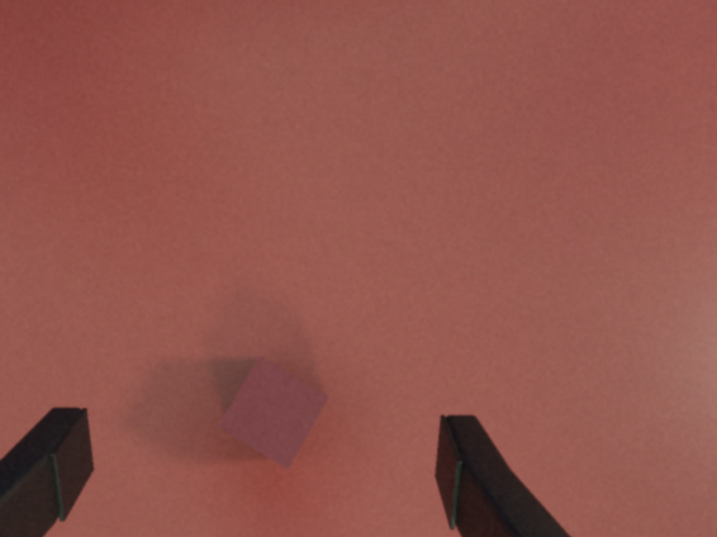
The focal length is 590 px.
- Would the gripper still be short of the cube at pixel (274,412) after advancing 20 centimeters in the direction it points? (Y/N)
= N.
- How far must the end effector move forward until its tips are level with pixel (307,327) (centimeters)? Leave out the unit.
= 13.2
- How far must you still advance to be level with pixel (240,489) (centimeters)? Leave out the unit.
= 9.9
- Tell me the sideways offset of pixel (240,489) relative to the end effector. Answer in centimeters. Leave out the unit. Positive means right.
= -2.1
